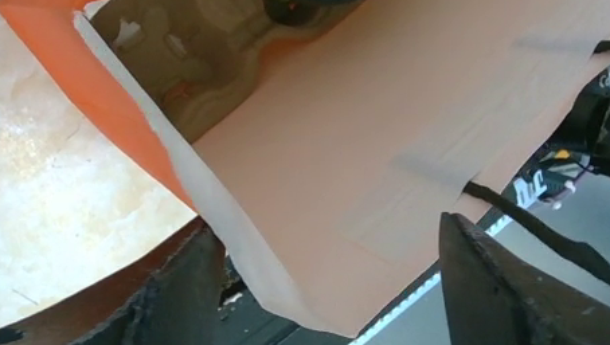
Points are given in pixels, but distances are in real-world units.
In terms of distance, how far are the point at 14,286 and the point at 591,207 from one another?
624 mm

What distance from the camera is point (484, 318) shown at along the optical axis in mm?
101

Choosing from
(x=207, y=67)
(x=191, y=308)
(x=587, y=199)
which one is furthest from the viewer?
(x=587, y=199)

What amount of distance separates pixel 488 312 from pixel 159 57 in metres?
0.31

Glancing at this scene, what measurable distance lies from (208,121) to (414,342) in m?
0.34

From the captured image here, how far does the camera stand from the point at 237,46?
36.9 cm

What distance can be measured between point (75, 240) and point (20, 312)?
55mm

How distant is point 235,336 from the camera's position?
1.551 ft

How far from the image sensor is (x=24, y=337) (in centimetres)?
7.2

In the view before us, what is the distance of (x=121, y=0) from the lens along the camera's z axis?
354 millimetres

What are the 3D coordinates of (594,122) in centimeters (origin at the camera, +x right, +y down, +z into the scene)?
(26.8, -4.6, 52.2)

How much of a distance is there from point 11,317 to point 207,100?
18.7 cm

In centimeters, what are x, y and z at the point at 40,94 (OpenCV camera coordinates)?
(-15.9, -4.7, 35.4)

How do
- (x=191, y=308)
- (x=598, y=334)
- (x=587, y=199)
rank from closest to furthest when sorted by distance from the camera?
(x=598, y=334), (x=191, y=308), (x=587, y=199)

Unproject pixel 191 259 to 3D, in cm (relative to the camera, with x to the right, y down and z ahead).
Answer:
(-2.1, 1.6, 11.0)

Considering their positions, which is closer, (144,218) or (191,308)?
(191,308)

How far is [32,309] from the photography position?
15.23 inches

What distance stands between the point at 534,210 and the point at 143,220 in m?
0.43

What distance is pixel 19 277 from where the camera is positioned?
377 millimetres

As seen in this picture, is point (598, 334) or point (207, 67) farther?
point (207, 67)

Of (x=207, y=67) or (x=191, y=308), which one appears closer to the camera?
(x=191, y=308)

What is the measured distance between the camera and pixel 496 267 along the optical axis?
9.9cm

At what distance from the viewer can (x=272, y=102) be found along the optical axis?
0.33m
